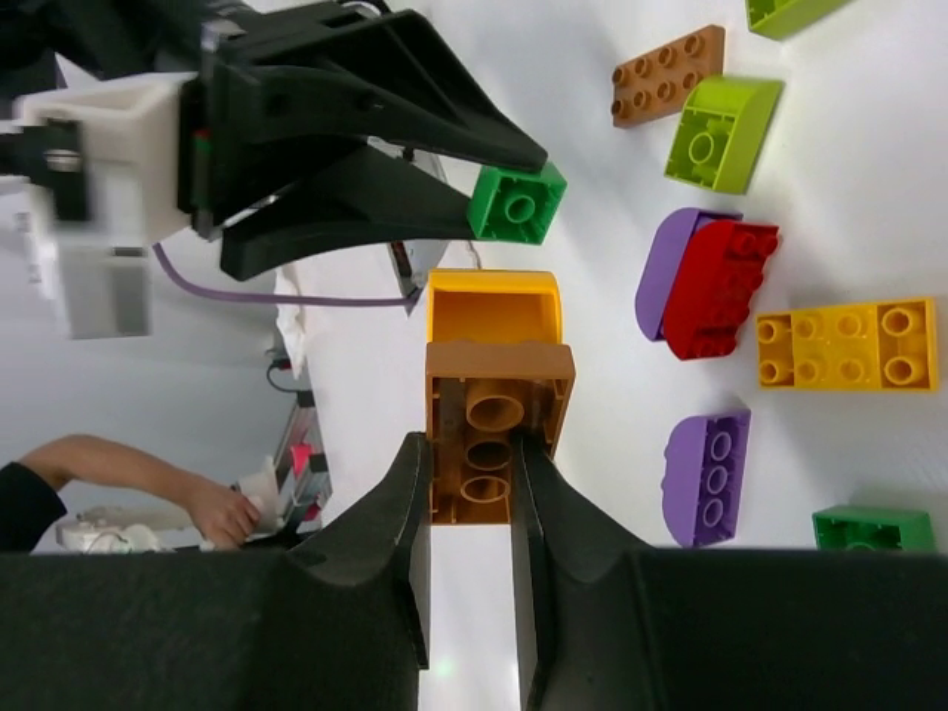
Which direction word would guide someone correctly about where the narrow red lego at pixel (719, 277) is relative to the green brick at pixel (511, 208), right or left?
Right.
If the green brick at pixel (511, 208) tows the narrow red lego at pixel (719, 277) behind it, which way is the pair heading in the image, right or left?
Left.
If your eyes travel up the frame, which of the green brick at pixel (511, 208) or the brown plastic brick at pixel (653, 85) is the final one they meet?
The brown plastic brick.
